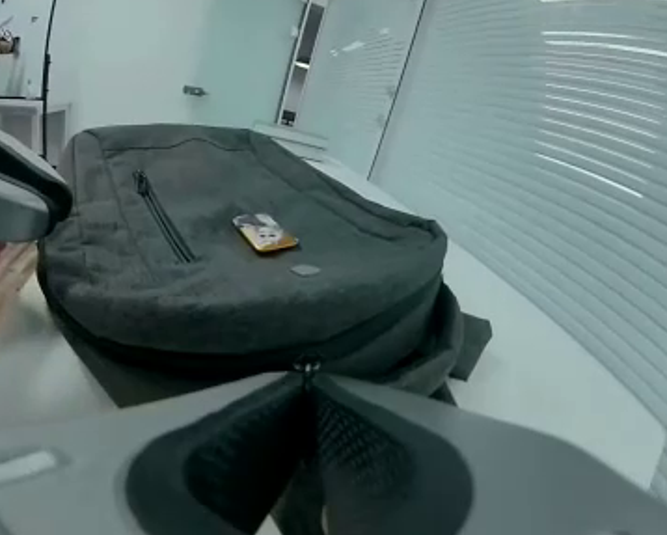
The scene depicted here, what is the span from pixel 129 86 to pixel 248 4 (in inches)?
53.03

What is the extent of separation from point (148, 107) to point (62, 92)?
0.90 m

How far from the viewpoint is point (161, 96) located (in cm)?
203.8

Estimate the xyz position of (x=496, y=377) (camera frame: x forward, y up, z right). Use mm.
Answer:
(242, -105, 152)

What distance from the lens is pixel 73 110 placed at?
177.6 centimetres

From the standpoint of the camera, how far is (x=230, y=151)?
37.2 cm

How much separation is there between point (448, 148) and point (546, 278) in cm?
37.3

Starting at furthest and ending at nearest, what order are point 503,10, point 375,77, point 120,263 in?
1. point 375,77
2. point 503,10
3. point 120,263

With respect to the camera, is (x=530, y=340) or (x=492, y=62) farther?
(x=492, y=62)

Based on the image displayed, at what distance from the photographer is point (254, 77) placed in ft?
7.34

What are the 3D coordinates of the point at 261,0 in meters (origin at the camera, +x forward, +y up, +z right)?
(1.860, 2.415, -0.616)

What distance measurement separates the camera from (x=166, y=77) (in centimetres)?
196.7

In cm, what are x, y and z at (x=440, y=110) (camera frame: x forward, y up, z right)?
(62.9, 38.8, 27.8)

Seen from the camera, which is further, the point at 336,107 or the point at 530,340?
the point at 336,107

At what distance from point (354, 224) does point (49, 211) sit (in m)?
0.26

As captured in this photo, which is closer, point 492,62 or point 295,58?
point 492,62

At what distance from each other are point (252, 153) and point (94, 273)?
12.32 inches

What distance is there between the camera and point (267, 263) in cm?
22.7

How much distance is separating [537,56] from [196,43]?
2.74m

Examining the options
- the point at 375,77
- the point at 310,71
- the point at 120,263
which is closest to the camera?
the point at 120,263

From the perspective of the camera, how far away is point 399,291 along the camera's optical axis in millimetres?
155

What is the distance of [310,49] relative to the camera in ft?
7.32

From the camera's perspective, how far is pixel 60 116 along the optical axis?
1.71 m
